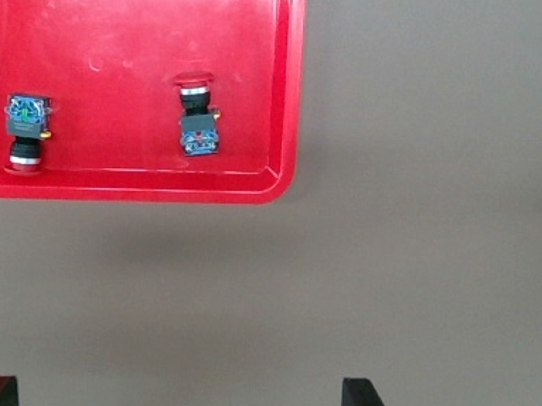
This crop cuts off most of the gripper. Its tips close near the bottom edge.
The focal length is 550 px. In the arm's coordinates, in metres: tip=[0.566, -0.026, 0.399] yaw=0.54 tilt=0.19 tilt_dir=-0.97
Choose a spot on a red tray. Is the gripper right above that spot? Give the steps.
Red tray: at (81, 7)
Spot straight below the gripper: (201, 139)
Error right in the picture ≈ -0.111 m
Error up in the picture ≈ 0.125 m
Picture right, in the arm's axes = (cos(yaw), sin(yaw)) = (cos(0.54), sin(0.54)) = (0.858, 0.514)
Picture up, in the arm's axes = (-sin(yaw), cos(yaw)) = (-0.514, 0.858)
Move = error right × picture right + error up × picture up = -0.111 × (0.858, 0.514) + 0.125 × (-0.514, 0.858) = (-0.159, 0.050) m
Goal = tip + move = (0.566, -0.026) + (-0.159, 0.050) = (0.407, 0.024) m
Length of the move = √((-0.159)² + 0.050²) = 0.167 m
Lined up (within 0.02 m)? 0.167 ≥ 0.02, so no
